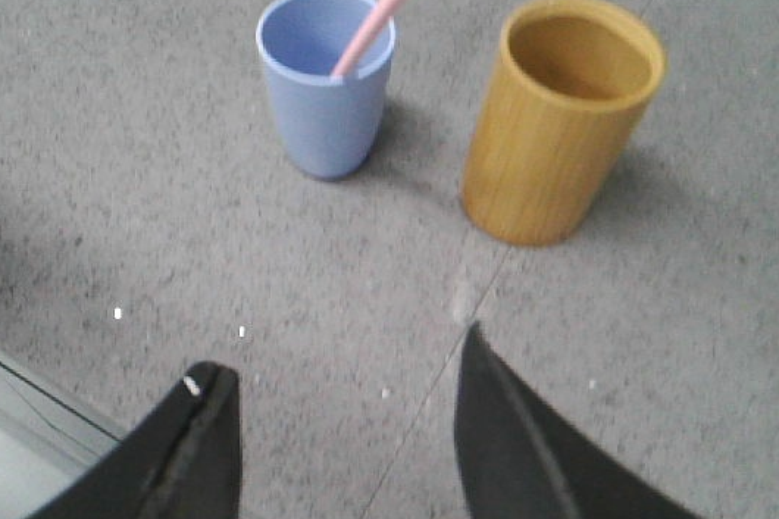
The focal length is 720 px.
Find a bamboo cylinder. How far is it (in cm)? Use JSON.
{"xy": [578, 72], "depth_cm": 41.6}
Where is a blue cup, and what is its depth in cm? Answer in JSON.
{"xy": [327, 116], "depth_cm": 40.7}
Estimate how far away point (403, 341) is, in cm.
41.2
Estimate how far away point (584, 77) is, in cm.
41.5
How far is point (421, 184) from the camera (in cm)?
47.6
